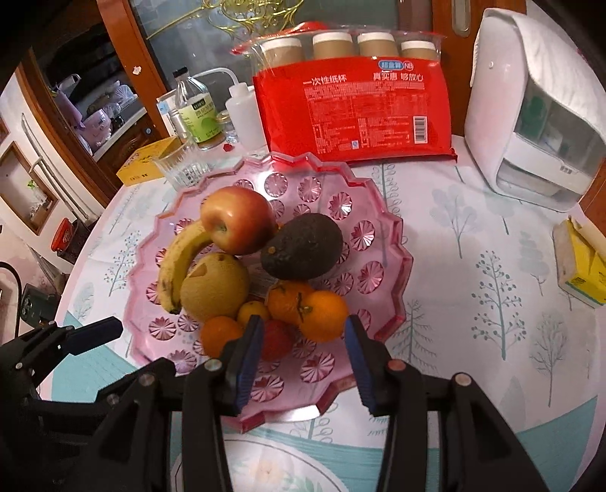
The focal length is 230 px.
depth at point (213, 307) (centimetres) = 18.6
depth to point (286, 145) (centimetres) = 28.2
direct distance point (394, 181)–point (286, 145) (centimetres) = 15.8
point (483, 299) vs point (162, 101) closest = point (483, 299)
